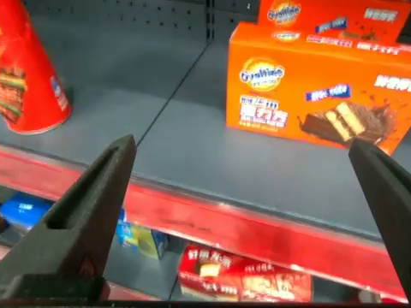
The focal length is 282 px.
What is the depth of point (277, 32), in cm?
24.5
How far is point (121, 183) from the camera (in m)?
0.109
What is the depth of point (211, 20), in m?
0.429
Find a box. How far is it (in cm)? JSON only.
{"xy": [334, 85], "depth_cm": 24.6}
